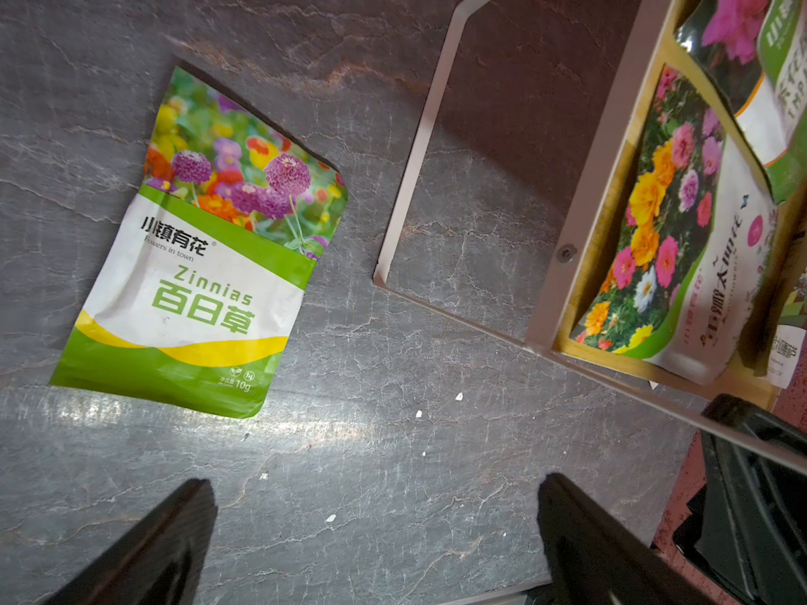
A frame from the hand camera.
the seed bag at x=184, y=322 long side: 17cm
